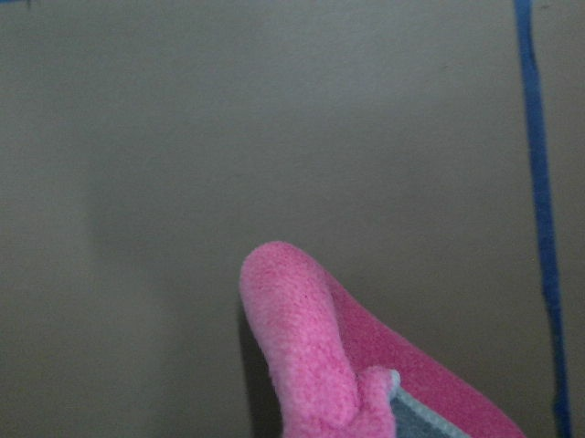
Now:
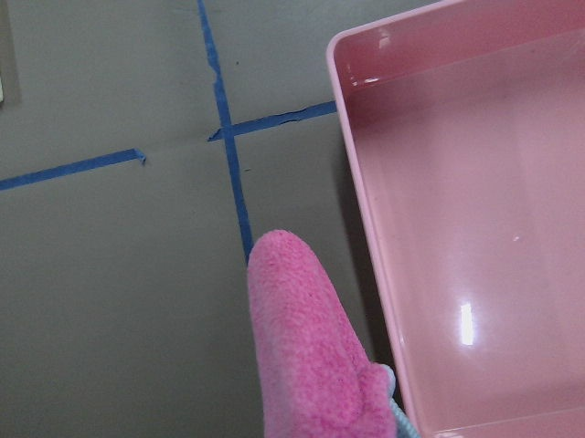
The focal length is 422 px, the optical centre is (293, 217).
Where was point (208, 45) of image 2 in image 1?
out of view
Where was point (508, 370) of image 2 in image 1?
out of view
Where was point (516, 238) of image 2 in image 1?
out of view
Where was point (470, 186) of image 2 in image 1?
out of view
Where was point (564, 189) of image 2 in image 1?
out of view
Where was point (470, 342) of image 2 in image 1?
out of view
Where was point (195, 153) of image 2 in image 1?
out of view
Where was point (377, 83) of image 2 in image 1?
out of view
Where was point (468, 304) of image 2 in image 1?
out of view
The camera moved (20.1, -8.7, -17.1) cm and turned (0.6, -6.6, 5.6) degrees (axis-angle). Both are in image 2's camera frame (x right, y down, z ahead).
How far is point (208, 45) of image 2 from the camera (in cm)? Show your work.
Match in image 1: out of view, so can't triangulate
Depth by eye ≈ 38.0 cm
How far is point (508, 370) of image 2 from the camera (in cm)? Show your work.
Match in image 1: out of view, so can't triangulate
Depth by eye ≈ 35.4 cm
